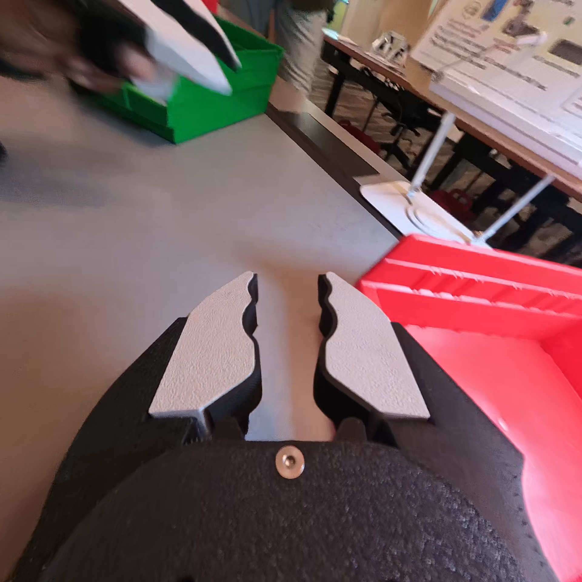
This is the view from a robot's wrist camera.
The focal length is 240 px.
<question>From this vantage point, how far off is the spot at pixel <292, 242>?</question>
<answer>The spot at pixel <292, 242> appears at a camera distance of 293 millimetres.</answer>
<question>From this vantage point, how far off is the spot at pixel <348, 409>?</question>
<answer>The spot at pixel <348, 409> appears at a camera distance of 68 millimetres.</answer>
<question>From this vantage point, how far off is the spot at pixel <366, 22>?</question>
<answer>The spot at pixel <366, 22> appears at a camera distance of 3911 millimetres.</answer>
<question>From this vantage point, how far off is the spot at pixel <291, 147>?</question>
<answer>The spot at pixel <291, 147> appears at a camera distance of 450 millimetres.</answer>
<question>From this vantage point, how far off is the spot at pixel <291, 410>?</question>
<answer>The spot at pixel <291, 410> appears at a camera distance of 181 millimetres.</answer>
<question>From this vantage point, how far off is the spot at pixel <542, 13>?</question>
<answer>The spot at pixel <542, 13> appears at a camera distance of 251 millimetres.</answer>
